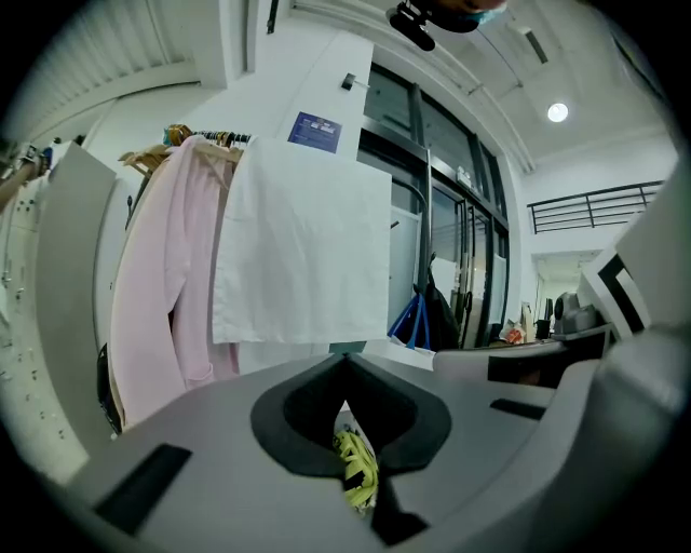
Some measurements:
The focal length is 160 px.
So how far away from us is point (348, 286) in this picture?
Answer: Approx. 49.6 cm.
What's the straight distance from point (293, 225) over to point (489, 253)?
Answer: Approx. 314.8 cm.
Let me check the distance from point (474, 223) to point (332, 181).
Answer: Approx. 254.0 cm.
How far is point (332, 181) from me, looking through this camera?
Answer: Approx. 47.1 cm.
